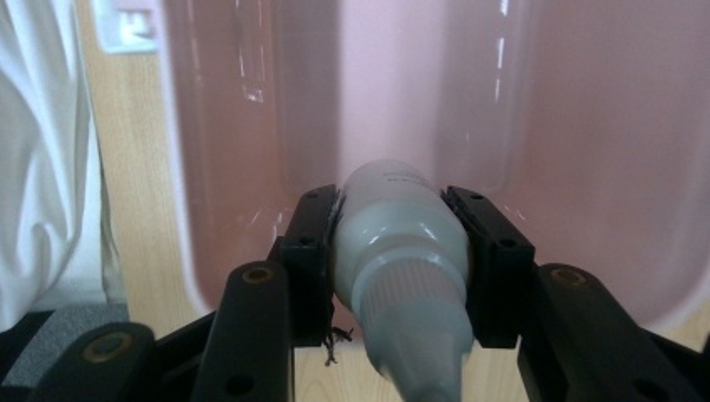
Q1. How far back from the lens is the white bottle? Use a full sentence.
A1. Relative to the camera, the white bottle sits at a depth of 0.073 m.

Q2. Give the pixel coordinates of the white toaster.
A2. I can't answer that: there isn't a white toaster in the photo.

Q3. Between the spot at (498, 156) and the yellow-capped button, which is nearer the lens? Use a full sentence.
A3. The camera can't see the yellow-capped button from here.

